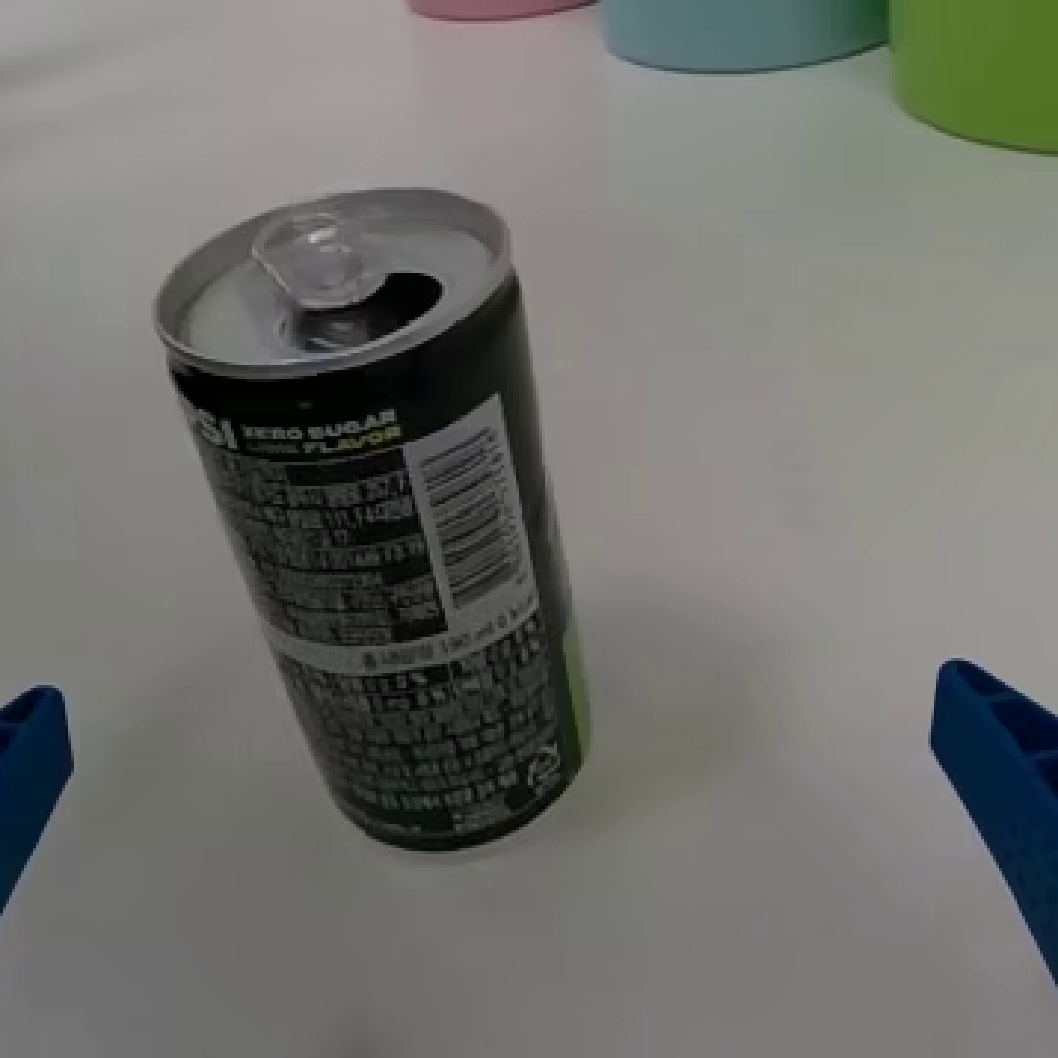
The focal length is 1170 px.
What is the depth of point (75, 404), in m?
0.35
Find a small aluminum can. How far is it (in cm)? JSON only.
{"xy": [366, 419], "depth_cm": 15.2}
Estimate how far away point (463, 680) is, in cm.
18.0
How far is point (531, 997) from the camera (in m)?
0.18
